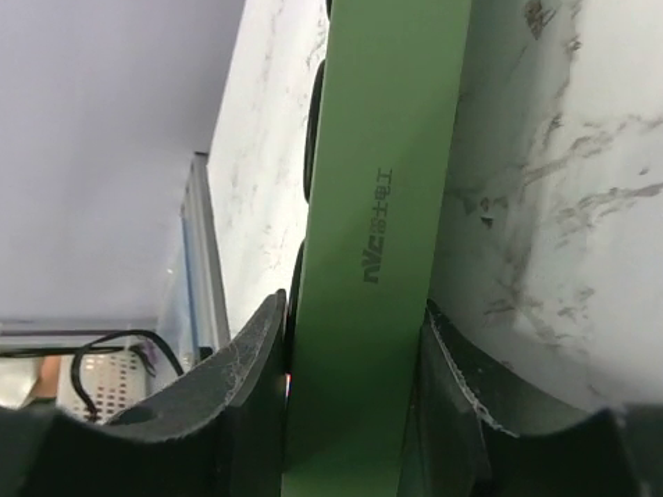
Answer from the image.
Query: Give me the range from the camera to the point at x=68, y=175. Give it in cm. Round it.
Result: ~53cm
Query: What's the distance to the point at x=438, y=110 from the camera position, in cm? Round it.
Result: ~11cm
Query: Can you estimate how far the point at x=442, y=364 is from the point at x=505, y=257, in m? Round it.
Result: ~0.04m
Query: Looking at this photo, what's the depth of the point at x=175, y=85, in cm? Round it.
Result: ~49cm
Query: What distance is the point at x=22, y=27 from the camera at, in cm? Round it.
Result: ~42cm
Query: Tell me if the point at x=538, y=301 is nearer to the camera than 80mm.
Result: No
